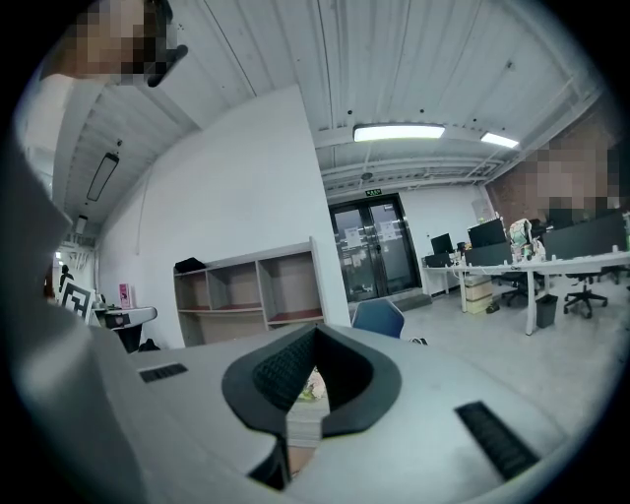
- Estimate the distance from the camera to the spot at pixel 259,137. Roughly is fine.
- 90 centimetres, roughly.
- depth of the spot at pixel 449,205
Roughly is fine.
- Its depth is about 303 centimetres.
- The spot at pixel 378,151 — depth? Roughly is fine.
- I'd estimate 211 centimetres.
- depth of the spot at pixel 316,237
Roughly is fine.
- I'd estimate 74 centimetres.
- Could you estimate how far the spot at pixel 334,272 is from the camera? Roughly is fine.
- Roughly 71 centimetres.
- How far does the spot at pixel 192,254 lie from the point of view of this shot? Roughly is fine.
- 86 centimetres from the camera.
